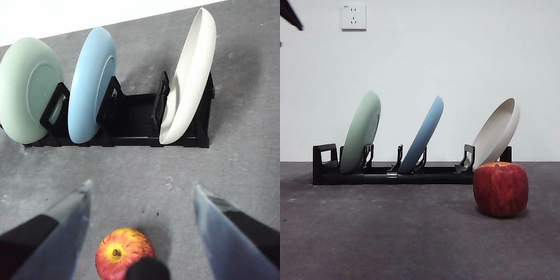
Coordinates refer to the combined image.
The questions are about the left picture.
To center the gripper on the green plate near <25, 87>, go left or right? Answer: Left.
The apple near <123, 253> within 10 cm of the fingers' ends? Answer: No.
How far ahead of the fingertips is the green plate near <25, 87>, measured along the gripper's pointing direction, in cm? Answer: Roughly 31.8 cm.
